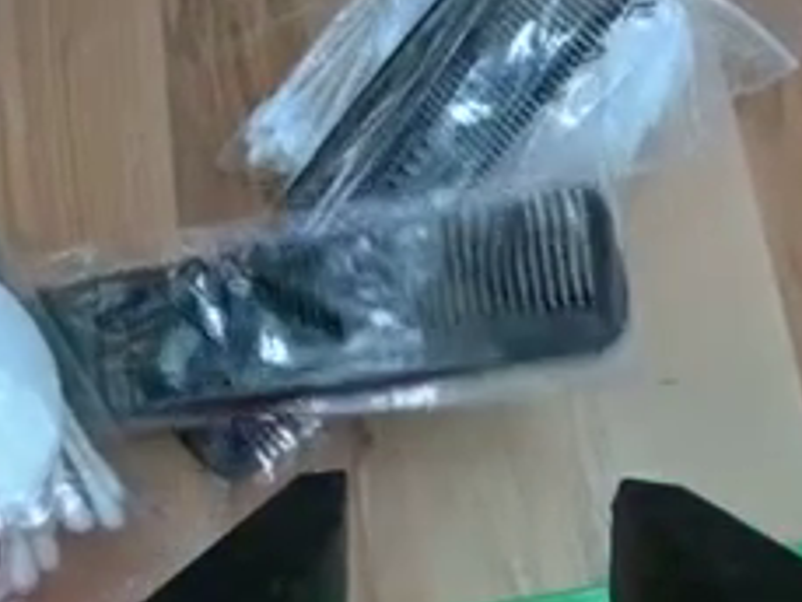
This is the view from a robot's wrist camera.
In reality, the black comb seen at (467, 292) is 1.4 in wide.
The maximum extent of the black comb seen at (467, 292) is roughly 4.5 in.
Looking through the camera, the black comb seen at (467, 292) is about 8.3 in away.
